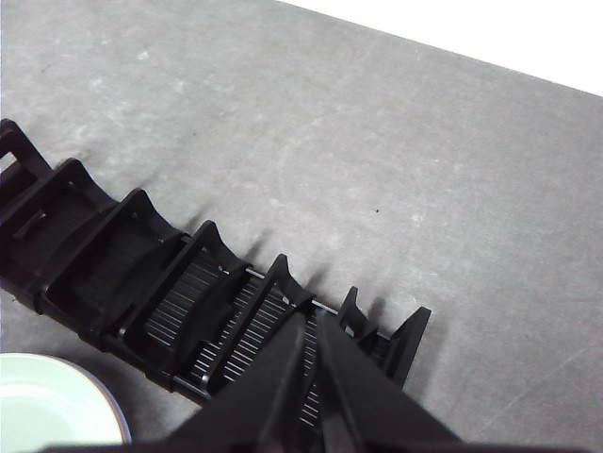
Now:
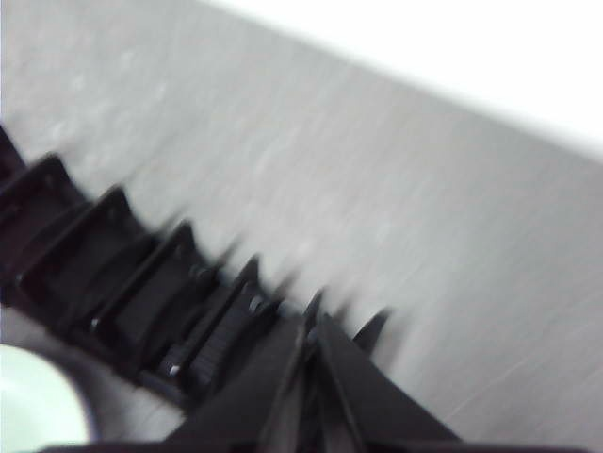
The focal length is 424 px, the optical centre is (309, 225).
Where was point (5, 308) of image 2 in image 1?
[37, 315]
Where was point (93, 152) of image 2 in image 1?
[116, 154]
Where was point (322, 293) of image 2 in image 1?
[354, 288]
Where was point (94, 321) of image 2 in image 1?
[123, 328]
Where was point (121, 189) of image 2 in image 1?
[143, 190]
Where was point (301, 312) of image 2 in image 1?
[336, 310]
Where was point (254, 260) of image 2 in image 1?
[282, 259]
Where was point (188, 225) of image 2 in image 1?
[212, 224]
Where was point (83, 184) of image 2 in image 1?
[106, 187]
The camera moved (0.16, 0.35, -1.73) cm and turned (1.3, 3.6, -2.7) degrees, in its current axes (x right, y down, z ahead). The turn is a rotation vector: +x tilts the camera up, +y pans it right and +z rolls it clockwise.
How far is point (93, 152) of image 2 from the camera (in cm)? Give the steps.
In image 1: (116, 154)
Lens distortion: small
Without the rotation = (116, 154) rotated by (-1.3, -3.6, 2.7) degrees = (87, 152)
Parallax in x = 87 - 93 = -6 px, too small to triangulate
Depth ≈ 47.3 cm
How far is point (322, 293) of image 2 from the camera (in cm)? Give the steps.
In image 1: (354, 288)
Lens distortion: small
Without the rotation = (354, 288) rotated by (-1.3, -3.6, 2.7) degrees = (324, 299)
Parallax in y = 299 - 293 = 6 px, too small to triangulate
Depth ≈ 40.0 cm
